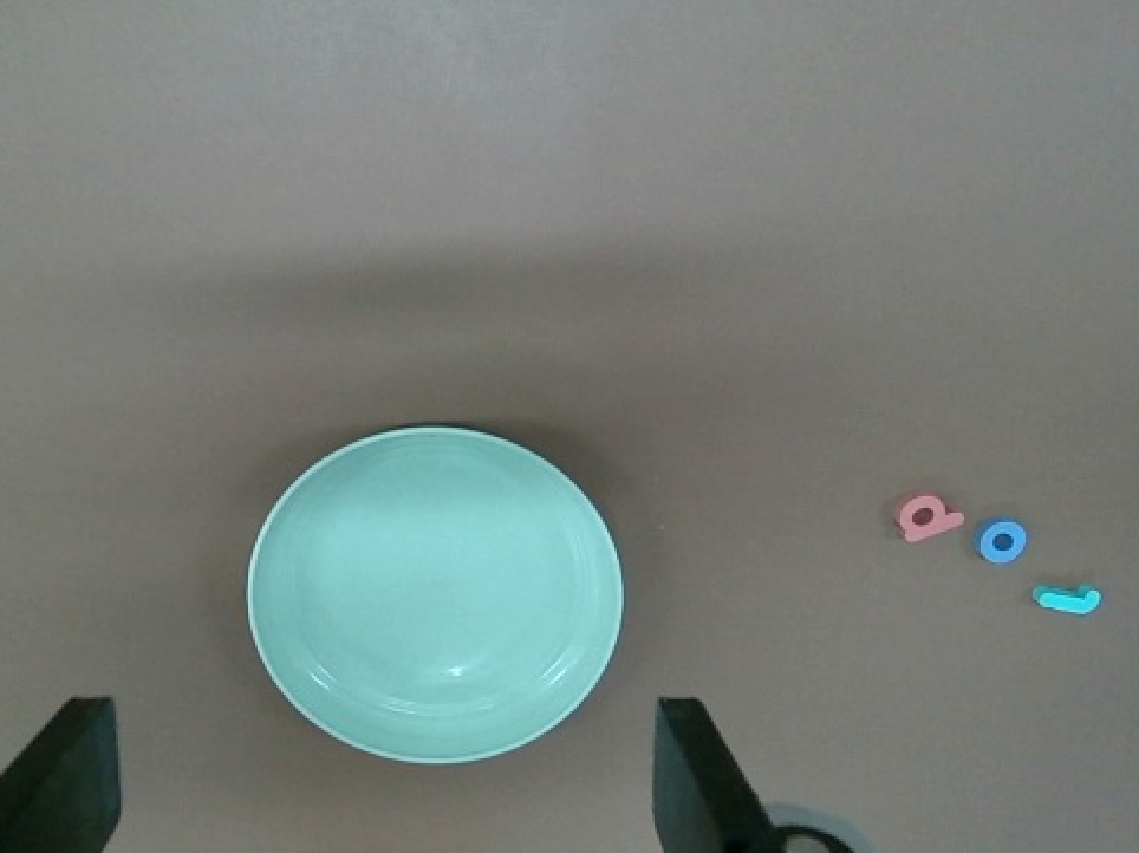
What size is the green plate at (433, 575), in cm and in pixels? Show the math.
Real size ~ 19.8 cm
Edge pixels: (249, 595), (622, 595)
Apparent size = 622 - 249 = 373 px
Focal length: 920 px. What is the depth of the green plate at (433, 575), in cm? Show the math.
Distance = focal length * real size / apparent size = 920 * 19.8 / 373 = 48.8 cm
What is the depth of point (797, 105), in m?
0.441
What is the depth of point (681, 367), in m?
0.475
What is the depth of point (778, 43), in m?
0.433
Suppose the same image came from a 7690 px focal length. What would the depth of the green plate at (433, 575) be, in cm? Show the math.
Distance = focal length * real size / apparent size = 7690 * 19.8 / 373 = 408.2 cm
